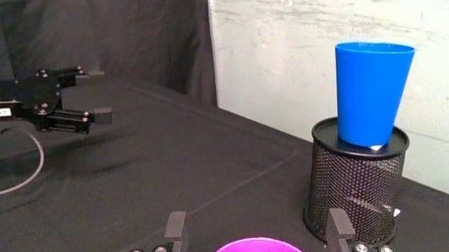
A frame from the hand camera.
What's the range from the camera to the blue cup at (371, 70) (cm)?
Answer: 26.6cm
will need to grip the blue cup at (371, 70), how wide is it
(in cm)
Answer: 5.0cm
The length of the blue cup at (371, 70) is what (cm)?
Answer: 9.6cm
